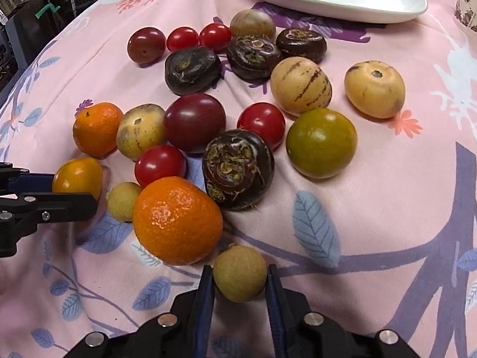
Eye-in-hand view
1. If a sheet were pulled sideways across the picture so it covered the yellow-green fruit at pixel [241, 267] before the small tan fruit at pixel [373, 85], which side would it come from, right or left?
left
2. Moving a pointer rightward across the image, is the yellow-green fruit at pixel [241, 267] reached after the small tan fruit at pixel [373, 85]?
no
